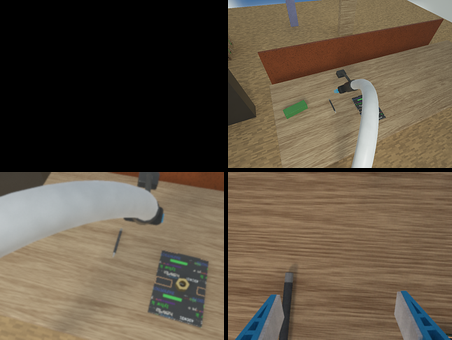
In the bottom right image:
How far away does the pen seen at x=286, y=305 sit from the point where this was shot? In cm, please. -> It's roughly 21.1 centimetres from the lens.
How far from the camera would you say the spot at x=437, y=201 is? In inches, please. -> Approximately 9.2 inches.
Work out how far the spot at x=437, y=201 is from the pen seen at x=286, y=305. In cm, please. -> About 20.8 centimetres.
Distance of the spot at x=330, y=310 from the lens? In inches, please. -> 8.6 inches.
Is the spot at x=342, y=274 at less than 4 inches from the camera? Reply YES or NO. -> NO.
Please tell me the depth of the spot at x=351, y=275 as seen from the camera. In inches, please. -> Its depth is about 8.8 inches.
